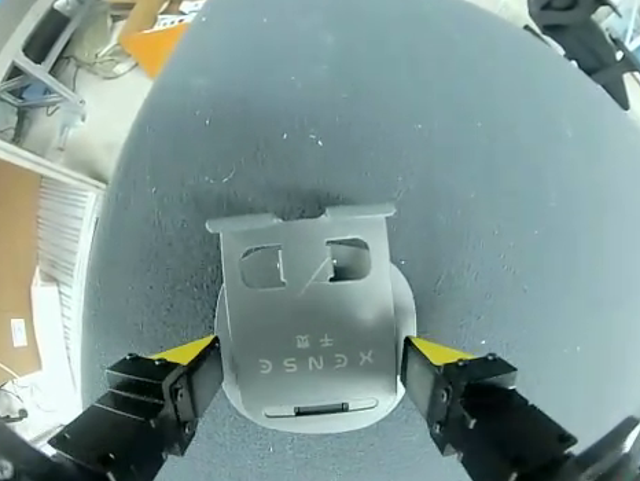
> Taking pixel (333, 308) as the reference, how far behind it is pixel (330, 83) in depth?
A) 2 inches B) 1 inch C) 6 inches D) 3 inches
B) 1 inch
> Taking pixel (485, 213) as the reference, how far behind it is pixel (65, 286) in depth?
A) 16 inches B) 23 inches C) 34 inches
B) 23 inches
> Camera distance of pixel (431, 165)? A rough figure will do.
5 inches
